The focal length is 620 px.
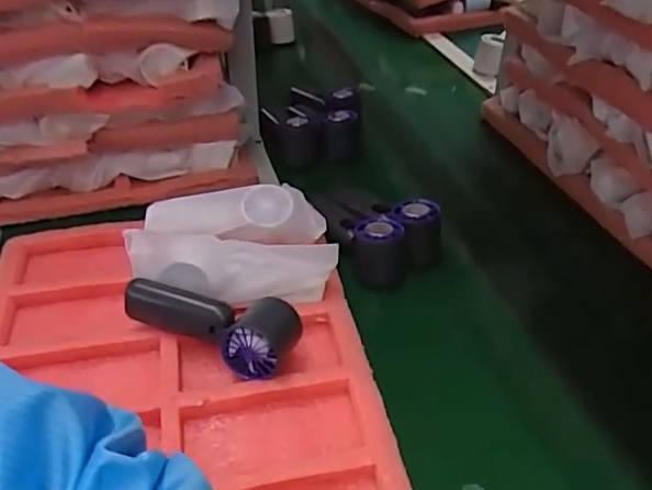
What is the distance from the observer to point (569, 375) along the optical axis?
0.85 m

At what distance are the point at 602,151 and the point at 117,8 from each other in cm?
60.2

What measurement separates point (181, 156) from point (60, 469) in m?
0.51

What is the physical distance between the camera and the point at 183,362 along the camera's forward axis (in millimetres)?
550

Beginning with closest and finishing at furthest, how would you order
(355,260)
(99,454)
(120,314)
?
(99,454) → (120,314) → (355,260)

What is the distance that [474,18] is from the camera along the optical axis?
1.35 metres

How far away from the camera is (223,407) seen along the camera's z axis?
499 millimetres

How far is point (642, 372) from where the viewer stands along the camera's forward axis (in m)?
0.82

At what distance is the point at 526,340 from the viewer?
83.7cm

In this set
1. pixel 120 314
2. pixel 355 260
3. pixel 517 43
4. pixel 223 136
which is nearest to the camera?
pixel 120 314

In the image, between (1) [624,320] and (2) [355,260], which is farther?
(1) [624,320]

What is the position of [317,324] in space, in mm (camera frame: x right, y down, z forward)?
(-8, 76, 585)

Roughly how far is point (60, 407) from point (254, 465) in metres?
0.17

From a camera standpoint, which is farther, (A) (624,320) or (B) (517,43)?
(B) (517,43)

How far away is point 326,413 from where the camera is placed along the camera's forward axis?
504mm

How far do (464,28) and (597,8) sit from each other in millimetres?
718

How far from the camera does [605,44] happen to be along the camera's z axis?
0.79m

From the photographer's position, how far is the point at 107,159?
0.75 m

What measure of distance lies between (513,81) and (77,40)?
642mm

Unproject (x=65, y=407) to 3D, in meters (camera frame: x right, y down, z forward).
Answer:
(-0.139, 0.086, 0.328)

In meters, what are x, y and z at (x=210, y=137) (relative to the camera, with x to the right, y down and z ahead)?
(-0.144, -0.134, 0.769)

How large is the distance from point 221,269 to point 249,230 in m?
0.08

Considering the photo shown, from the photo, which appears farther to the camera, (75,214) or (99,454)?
(75,214)
